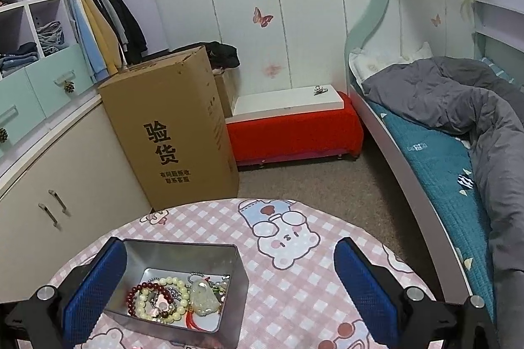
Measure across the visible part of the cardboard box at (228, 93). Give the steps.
Physical span: about 23.4 cm
Endpoints: (223, 70), (233, 109)
Span in pixels = sqrt((233 - 223)^2 + (109 - 70)^2) = 40 px
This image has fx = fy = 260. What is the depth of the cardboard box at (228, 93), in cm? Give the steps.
Distance = focal length * physical span / span in pixels = 260 * 23.4 / 40 = 152.1 cm
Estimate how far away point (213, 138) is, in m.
1.104
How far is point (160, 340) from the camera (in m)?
0.233
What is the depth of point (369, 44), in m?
1.321
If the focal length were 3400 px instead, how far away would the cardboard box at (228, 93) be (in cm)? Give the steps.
Distance = focal length * physical span / span in pixels = 3400 * 23.4 / 40 = 1989.0 cm
